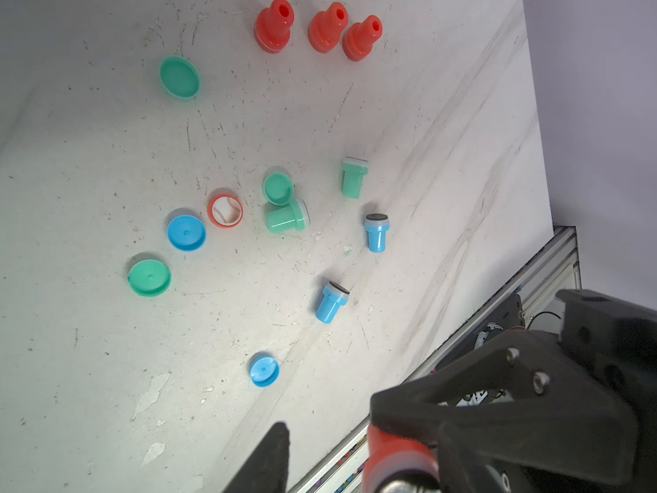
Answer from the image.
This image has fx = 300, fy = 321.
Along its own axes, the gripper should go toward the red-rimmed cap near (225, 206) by 116 mm to the left and 17 mm up.
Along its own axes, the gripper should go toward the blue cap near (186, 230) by 142 mm to the left and 4 mm up.
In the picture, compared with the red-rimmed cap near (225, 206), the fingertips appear lower.
